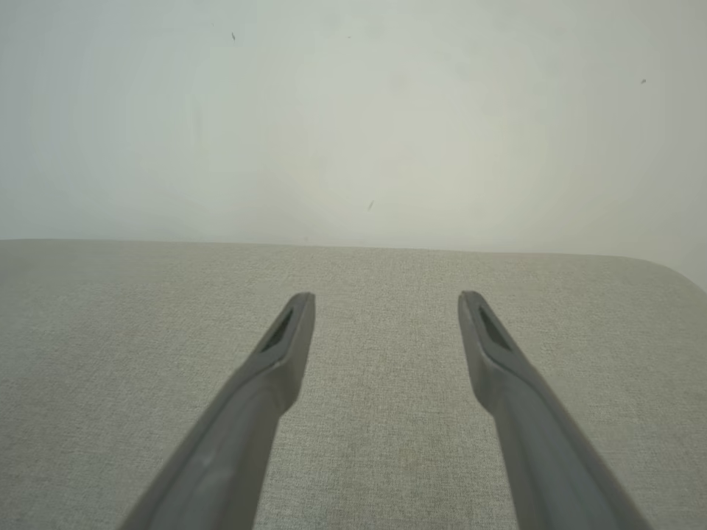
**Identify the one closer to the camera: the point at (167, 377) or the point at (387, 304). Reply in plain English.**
The point at (167, 377), I think.

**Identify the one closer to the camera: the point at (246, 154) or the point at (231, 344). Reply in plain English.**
The point at (231, 344), I think.

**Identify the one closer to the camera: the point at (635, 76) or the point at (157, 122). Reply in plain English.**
The point at (635, 76), I think.

